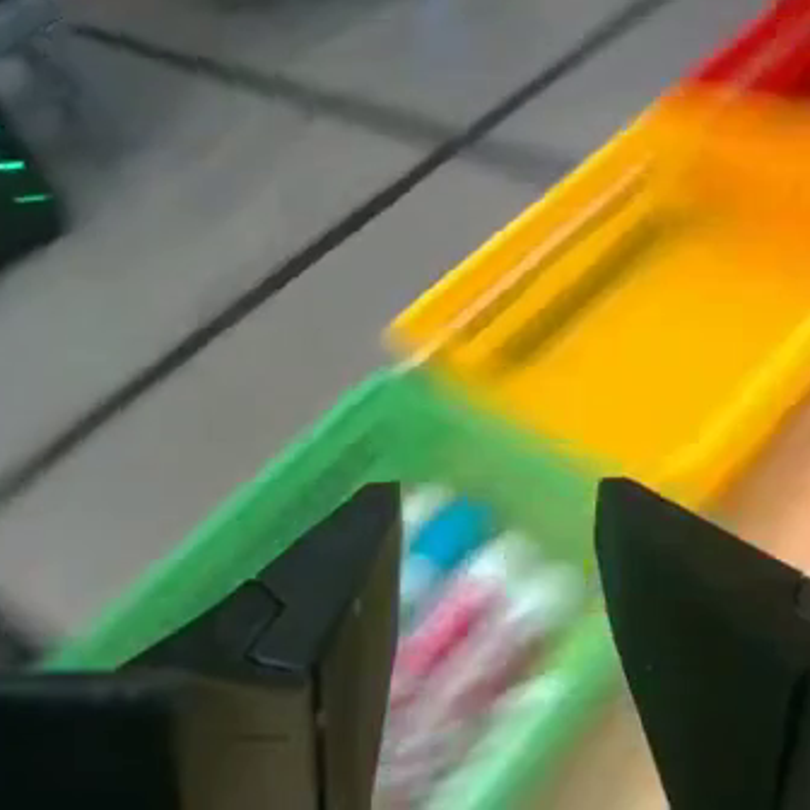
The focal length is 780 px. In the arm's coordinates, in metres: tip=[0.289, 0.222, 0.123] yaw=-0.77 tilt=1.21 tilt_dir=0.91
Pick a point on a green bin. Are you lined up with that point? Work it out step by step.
Green bin: pixel (398, 435)
Spot straight below the gripper: below the image
Gap right in the image ≈ -0.048 m
Gap up in the image ≈ 0.108 m
Image right, in the arm's axes = (cos(yaw), sin(yaw)) = (cos(-0.77), sin(-0.77)) = (0.718, -0.696)
Image up, in the arm's axes = (-sin(yaw), cos(yaw)) = (0.696, 0.718)
Move = gap right × image right + gap up × image up = -0.048 × (0.718, -0.696) + 0.108 × (0.696, 0.718) = (0.041, 0.111) m
Target = tip + move = (0.289, 0.222) + (0.041, 0.111) = (0.330, 0.333) m
Distance to move = √(0.041² + 0.111²) = 0.118 m
Lined up (within 0.02 m)? 0.118 ≥ 0.02, so no
